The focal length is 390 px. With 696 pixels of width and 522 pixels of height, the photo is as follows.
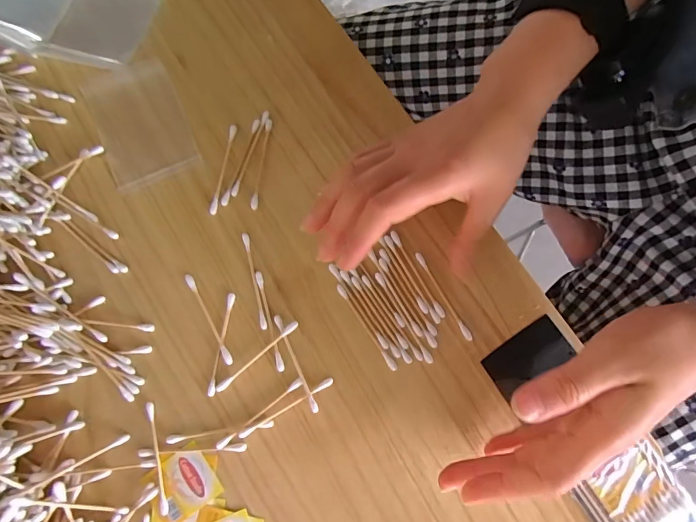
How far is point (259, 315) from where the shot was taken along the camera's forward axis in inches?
10.91

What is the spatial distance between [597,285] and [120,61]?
438mm

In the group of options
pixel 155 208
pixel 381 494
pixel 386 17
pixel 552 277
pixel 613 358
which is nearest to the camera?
pixel 613 358

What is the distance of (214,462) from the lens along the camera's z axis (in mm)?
262

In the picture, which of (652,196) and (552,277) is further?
(552,277)

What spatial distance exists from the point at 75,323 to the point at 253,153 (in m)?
0.17

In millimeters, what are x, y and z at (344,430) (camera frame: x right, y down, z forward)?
(-2, 116, 268)

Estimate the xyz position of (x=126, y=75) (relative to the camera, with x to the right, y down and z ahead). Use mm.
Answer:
(-175, -147, 309)

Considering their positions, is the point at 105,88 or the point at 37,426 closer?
the point at 37,426

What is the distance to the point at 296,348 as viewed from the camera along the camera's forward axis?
273 millimetres

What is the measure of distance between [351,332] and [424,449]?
9.2 centimetres

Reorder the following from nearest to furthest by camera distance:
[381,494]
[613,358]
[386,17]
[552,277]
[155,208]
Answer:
1. [613,358]
2. [381,494]
3. [155,208]
4. [386,17]
5. [552,277]

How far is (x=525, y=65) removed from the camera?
0.24 m

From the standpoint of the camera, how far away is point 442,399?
0.27 m

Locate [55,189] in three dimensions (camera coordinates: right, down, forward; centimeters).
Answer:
(-21.3, -5.2, 28.5)

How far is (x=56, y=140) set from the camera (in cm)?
30.6

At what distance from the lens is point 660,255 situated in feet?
1.00

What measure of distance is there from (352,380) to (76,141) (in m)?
0.28

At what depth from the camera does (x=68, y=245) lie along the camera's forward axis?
0.939 feet

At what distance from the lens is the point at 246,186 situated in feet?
0.97

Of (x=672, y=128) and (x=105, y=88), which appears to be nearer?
(x=672, y=128)

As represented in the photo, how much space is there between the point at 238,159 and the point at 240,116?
1.44 inches
